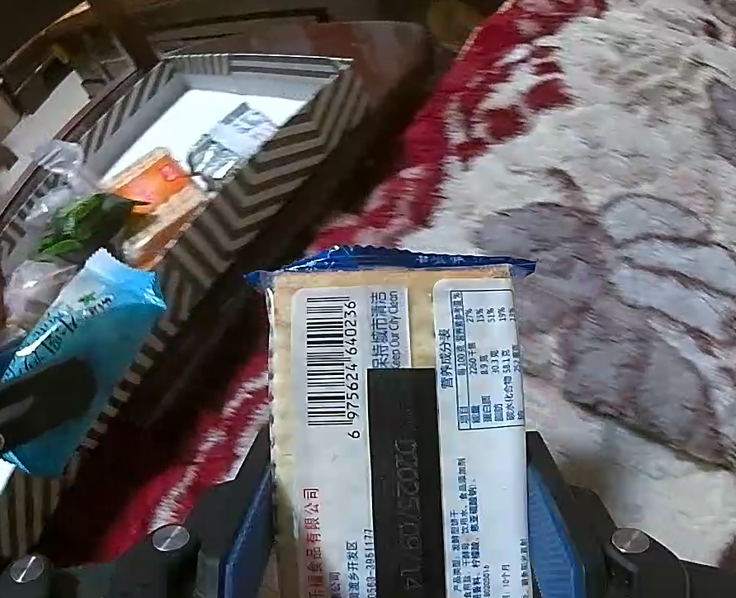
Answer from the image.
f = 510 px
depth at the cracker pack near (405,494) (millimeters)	97
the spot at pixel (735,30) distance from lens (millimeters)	267
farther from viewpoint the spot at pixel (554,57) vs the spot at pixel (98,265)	spot at pixel (554,57)
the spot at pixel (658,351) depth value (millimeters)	157
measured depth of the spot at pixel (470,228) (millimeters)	231
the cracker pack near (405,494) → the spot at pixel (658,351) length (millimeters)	113
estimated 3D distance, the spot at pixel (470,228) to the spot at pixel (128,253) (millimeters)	176
